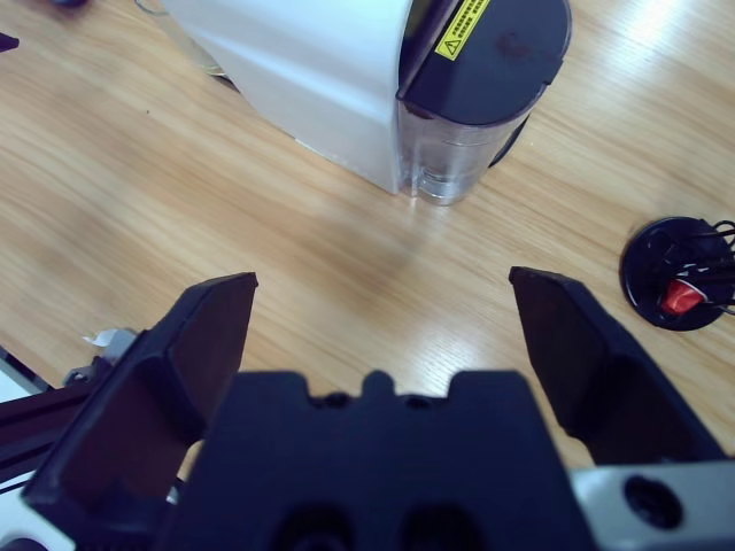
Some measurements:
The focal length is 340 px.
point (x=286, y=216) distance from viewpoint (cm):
37
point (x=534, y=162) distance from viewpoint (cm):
35
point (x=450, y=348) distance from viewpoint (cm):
35
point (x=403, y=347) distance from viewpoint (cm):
35
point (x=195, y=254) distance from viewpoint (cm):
37
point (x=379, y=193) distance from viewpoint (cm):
36
